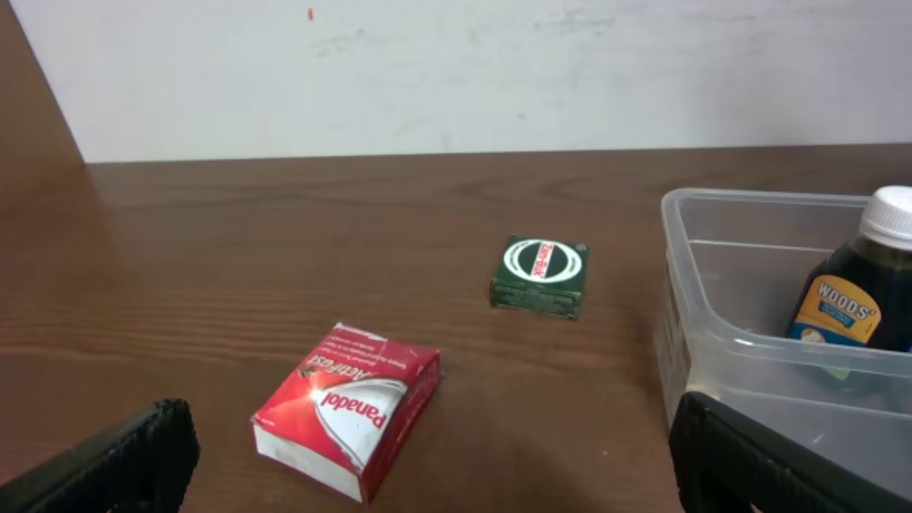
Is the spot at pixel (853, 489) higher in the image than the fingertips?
Nope

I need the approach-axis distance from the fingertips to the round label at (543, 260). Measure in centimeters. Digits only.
25.6

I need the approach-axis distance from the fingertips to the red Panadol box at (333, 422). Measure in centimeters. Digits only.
11.6

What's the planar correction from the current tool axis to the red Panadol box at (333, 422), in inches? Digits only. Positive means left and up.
[1.7, -4.7]

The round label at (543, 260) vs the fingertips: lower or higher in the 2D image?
Higher

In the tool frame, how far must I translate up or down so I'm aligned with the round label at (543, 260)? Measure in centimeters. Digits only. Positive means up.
-10.1

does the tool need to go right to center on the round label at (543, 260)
Yep

